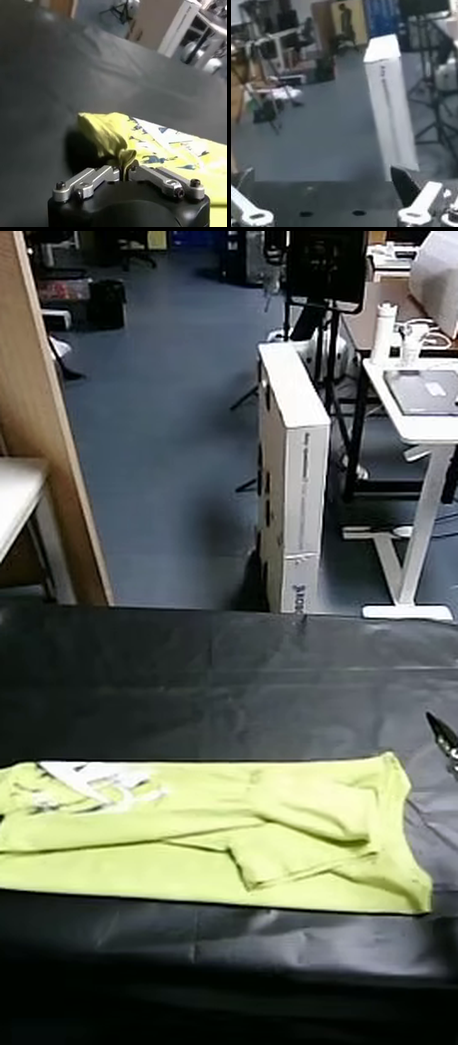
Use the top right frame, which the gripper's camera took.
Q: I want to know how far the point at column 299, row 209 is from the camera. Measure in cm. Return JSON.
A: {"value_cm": 58.4}
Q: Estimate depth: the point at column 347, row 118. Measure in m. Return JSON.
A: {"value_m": 3.629}
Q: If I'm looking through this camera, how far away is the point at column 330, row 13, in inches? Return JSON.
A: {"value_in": 273.9}
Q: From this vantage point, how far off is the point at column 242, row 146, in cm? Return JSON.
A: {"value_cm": 338.6}
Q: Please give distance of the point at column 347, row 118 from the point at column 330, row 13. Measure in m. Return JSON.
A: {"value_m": 3.876}
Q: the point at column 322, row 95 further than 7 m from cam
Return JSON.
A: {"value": false}
